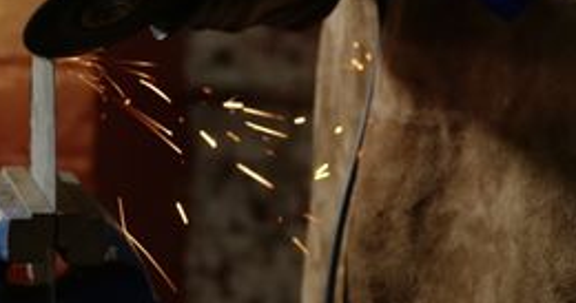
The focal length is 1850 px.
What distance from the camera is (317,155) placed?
59.6 inches

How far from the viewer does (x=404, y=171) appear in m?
1.34

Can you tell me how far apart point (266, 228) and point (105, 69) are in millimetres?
321

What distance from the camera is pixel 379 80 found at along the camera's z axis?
1.34 meters

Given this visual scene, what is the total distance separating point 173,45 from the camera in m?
2.04

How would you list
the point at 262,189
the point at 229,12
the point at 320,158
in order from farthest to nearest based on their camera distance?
the point at 262,189 > the point at 320,158 > the point at 229,12

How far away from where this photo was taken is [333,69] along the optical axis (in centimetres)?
145

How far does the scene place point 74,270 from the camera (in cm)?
96

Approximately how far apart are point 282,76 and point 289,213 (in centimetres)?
16

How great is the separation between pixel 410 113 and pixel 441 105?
28 mm

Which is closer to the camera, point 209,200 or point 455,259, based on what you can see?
point 455,259

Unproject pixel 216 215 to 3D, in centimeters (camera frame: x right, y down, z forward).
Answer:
(-8, 7, 211)

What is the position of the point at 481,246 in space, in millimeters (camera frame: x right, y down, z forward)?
(138, 68, 1316)

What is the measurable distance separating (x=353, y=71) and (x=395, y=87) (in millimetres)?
75

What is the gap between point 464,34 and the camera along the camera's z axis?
1.28m

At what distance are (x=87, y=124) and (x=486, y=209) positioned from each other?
0.58 metres

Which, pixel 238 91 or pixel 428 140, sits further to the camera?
pixel 238 91

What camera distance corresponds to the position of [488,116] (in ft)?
4.24

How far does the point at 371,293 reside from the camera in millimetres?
1365

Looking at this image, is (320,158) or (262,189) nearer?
(320,158)

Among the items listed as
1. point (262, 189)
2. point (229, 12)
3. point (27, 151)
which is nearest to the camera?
point (229, 12)

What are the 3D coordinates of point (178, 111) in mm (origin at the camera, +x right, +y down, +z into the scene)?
(-123, -45, 2081)

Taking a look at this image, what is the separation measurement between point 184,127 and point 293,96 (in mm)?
132
